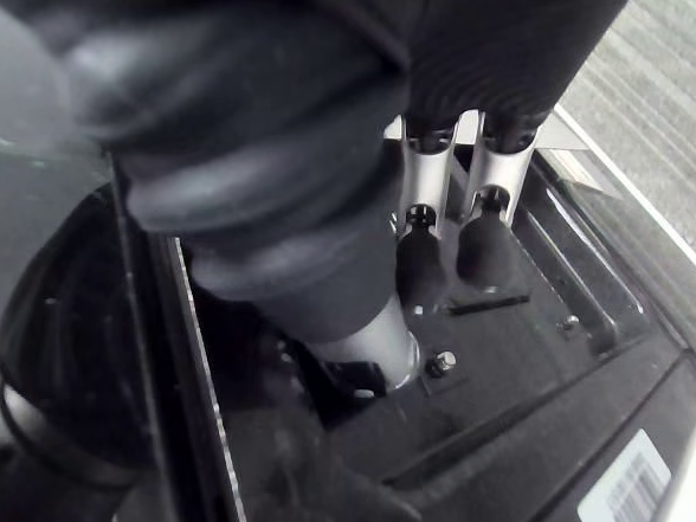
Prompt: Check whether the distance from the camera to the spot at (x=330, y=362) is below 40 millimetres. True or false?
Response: False.

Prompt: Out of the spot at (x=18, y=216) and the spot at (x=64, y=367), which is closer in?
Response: The spot at (x=64, y=367).

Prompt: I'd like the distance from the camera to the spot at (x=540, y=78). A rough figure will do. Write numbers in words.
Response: Seventy-eight millimetres.

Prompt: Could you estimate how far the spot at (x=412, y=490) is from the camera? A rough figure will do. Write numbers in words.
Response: Seventy-three millimetres.

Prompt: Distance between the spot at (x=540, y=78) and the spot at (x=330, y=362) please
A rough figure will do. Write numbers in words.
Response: Seventy-five millimetres.

